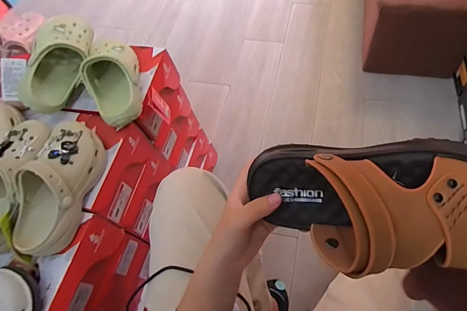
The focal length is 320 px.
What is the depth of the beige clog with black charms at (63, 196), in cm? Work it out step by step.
Endpoints: (83, 123), (23, 253)
Physical span ~ 26.1 cm
Span in the image = sqrt((83 - 23)**2 + (253 - 123)**2) = 143 px
Depth = focal length * physical span / span in the image = 320 * 26.1 / 143 = 58.4 cm
